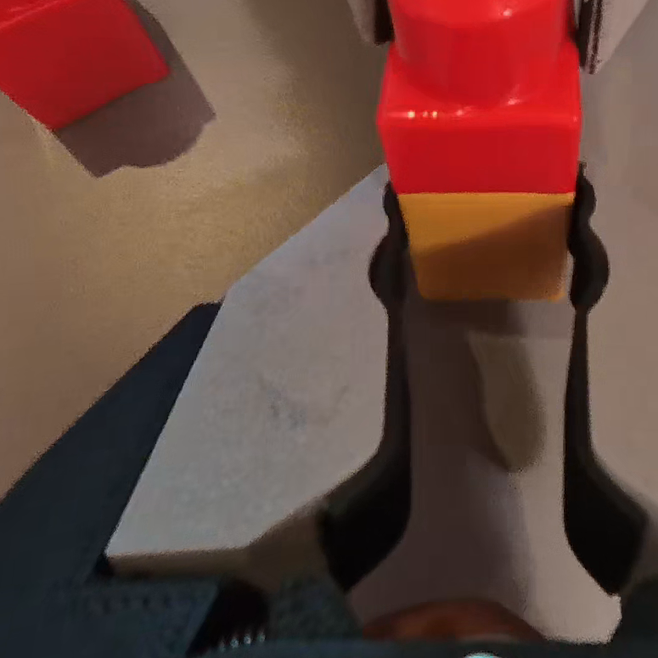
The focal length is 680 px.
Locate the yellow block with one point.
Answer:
(485, 244)

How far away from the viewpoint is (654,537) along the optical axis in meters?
0.065

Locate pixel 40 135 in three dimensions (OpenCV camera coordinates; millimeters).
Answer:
(-66, -49, 179)

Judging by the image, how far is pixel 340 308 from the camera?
0.095 m

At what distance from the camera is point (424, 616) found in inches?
6.02

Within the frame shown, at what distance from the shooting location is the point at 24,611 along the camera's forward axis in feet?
0.233

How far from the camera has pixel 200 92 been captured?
17.7cm

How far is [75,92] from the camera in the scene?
0.552ft

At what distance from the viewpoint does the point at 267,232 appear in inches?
6.69

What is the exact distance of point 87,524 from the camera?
0.252 ft
